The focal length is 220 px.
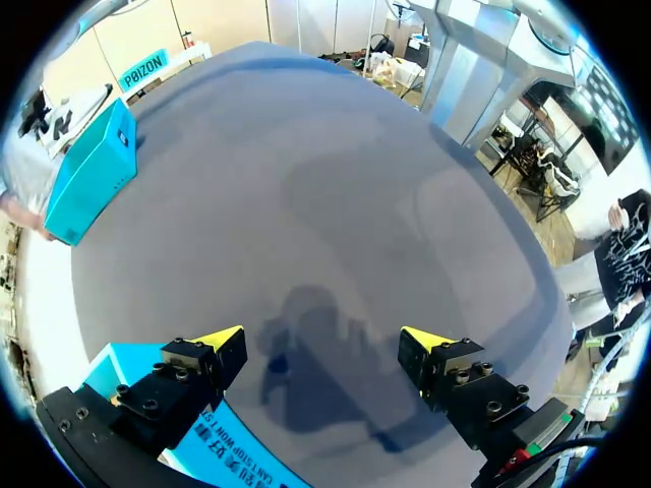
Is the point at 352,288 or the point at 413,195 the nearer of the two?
the point at 352,288

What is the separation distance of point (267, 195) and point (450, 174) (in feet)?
1.101

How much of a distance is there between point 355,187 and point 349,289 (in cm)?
15.7

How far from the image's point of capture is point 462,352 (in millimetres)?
67

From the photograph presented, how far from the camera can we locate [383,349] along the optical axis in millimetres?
245

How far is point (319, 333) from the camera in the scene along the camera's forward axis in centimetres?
25.1

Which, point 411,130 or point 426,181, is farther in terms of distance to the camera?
point 411,130

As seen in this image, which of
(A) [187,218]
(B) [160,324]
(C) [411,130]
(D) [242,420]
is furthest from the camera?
(C) [411,130]

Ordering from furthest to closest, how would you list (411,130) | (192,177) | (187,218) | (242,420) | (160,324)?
(411,130) → (192,177) → (187,218) → (160,324) → (242,420)

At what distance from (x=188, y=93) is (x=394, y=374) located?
88.9 cm

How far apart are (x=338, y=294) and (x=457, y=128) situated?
0.774 meters

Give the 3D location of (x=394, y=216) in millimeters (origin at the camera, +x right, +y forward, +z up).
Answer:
(105, 308, 49)

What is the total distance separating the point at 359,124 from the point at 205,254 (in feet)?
1.210

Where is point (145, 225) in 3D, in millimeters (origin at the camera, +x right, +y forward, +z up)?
(-330, 297, 44)

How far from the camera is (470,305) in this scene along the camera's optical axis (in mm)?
263

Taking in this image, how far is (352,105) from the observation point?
1.321 ft

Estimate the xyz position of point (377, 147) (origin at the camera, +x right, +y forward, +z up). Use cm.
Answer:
(9.9, 35.5, 18.5)

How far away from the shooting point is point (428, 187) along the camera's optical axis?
0.329m

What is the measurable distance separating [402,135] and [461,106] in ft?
1.399

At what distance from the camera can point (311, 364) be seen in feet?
0.782

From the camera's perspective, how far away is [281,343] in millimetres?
246

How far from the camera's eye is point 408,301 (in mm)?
266
